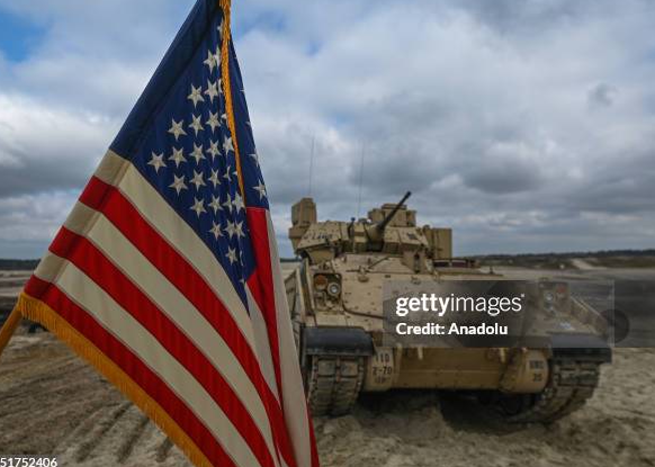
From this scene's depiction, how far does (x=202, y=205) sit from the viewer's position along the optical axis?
7.85 feet

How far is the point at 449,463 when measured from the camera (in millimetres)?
5433

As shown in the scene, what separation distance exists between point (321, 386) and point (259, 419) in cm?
360

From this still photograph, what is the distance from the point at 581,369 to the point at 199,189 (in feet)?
18.3

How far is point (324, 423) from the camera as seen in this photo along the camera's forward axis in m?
6.45

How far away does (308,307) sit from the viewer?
651 centimetres

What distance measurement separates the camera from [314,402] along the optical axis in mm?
6171

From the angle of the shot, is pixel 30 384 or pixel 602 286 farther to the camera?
pixel 602 286

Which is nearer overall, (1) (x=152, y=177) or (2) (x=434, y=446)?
(1) (x=152, y=177)

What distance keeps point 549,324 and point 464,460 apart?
2.14m

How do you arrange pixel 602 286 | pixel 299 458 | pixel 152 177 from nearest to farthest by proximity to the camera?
pixel 152 177
pixel 299 458
pixel 602 286

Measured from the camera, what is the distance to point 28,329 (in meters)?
14.1

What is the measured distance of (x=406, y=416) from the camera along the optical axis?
6954 mm

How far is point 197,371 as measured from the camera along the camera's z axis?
2.33 m

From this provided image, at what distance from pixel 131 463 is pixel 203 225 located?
3977 mm

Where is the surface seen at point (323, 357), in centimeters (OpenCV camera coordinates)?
(-5, 141, 587)

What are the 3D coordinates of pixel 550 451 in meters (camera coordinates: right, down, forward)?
(2.56, 2.51, 5.94)

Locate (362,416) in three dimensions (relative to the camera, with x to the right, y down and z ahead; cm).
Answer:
(48, 249, 697)

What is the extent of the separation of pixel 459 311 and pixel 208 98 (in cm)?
512

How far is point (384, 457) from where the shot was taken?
5471mm

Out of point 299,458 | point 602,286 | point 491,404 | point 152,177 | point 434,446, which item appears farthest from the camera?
point 602,286

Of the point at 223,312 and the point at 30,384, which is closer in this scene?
the point at 223,312

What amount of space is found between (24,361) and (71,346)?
964 centimetres
